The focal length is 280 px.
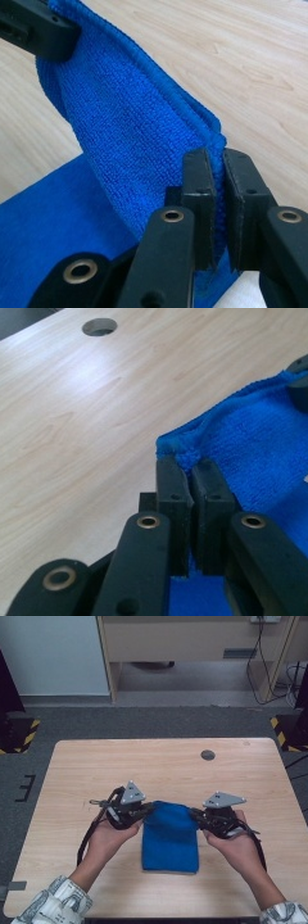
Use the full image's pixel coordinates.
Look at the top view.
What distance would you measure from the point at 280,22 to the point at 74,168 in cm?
31.6

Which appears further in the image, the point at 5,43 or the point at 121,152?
the point at 5,43

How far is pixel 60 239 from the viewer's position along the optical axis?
0.655 ft

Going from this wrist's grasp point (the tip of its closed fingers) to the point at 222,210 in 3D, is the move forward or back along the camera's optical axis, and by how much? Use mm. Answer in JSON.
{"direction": "back", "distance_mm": 23}

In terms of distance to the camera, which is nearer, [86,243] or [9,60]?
[86,243]

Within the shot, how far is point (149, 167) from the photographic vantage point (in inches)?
4.08

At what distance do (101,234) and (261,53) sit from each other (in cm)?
26.1

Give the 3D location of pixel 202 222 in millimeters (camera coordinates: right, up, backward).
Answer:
(13, -19, -75)

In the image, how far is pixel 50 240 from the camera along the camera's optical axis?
200 millimetres

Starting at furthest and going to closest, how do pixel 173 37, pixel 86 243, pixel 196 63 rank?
pixel 173 37 → pixel 196 63 → pixel 86 243

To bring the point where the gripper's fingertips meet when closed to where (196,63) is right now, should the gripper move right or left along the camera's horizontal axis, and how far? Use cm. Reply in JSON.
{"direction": "right", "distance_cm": 2.6}

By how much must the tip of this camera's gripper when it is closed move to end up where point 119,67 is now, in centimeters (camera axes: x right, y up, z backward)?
(-3.8, 4.6, -2.0)

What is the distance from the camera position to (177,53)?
0.326m

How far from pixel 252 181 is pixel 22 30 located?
0.117 meters

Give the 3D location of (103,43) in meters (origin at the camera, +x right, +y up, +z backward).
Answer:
(-0.023, 0.051, -0.132)

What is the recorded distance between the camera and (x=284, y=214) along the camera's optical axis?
6.7cm

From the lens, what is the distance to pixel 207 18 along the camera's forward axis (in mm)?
370

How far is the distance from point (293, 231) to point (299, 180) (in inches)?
6.54

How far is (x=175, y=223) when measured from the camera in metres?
0.067

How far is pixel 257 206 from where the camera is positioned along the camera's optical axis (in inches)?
2.82

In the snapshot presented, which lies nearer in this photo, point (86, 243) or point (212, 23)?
point (86, 243)

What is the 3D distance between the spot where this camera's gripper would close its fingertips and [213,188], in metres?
0.034

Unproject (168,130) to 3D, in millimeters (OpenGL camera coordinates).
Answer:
(6, 9, -104)

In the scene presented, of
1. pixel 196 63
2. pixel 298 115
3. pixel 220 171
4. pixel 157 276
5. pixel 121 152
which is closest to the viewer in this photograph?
pixel 157 276

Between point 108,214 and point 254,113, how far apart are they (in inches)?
6.23

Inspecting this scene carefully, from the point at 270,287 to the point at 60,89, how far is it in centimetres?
13.0

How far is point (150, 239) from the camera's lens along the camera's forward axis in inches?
2.43
